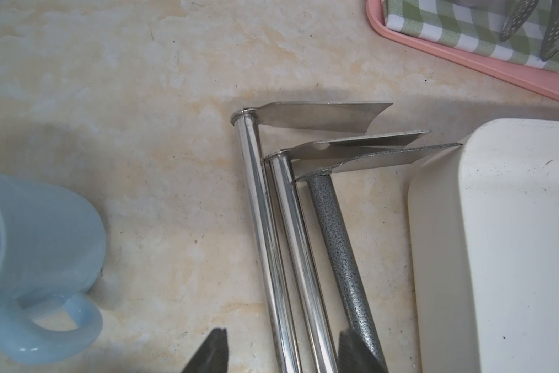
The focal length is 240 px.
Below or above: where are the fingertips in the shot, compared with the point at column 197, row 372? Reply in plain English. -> In the shot, the fingertips are above the point at column 197, row 372.
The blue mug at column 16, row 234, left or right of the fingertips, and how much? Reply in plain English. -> Roughly 141 millimetres to the left.
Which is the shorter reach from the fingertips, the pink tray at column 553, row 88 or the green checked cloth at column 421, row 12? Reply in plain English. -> The green checked cloth.
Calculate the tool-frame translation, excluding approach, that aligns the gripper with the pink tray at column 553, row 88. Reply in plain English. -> You'd move 338 millimetres to the right and 67 millimetres up.
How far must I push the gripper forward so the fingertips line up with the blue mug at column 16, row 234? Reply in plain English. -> Something like 45 millimetres.
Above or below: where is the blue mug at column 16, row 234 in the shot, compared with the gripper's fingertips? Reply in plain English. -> In the shot, the blue mug at column 16, row 234 is above the gripper's fingertips.
